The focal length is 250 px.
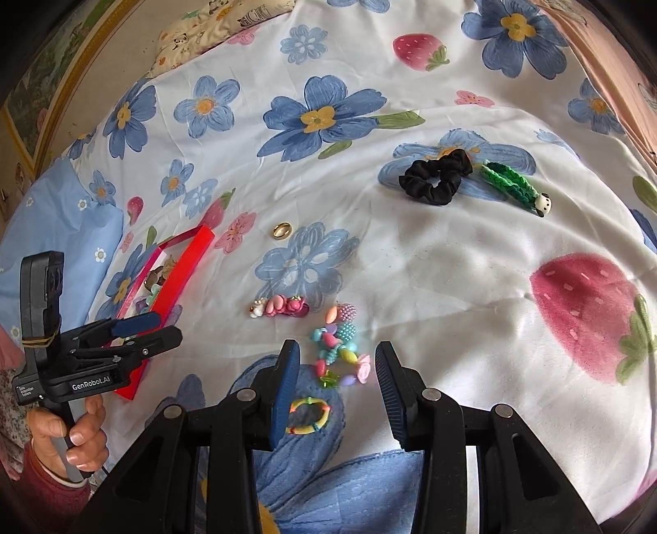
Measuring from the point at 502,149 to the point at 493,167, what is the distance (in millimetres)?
48

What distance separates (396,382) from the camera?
0.282 feet

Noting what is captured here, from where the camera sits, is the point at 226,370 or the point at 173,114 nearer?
the point at 226,370

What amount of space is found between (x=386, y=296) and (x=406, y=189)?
0.104 meters

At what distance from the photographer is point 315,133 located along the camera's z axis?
419 millimetres

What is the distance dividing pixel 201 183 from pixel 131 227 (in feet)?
1.190

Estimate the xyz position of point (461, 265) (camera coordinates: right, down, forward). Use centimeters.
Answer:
(9.0, -1.2, 16.2)

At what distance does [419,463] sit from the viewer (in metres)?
0.095

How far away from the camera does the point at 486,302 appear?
0.138m

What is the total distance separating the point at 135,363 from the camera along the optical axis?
0.435 feet

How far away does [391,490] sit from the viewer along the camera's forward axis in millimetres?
91

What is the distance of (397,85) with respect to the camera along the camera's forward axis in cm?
38.1

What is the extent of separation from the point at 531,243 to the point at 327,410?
186 mm

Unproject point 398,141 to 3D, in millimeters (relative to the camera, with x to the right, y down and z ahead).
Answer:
(90, -193, 301)

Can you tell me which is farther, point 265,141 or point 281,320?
point 265,141

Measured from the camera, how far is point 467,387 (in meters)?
0.111

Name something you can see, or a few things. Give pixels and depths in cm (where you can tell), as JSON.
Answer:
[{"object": "gold ring", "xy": [283, 229]}, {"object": "small multicoloured ring", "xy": [308, 415]}, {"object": "chunky bead bracelet", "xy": [338, 349]}, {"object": "pink bead clip", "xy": [281, 307], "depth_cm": 19.9}, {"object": "black scrunchie", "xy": [437, 176], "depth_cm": 21.2}]

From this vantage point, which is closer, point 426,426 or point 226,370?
point 426,426
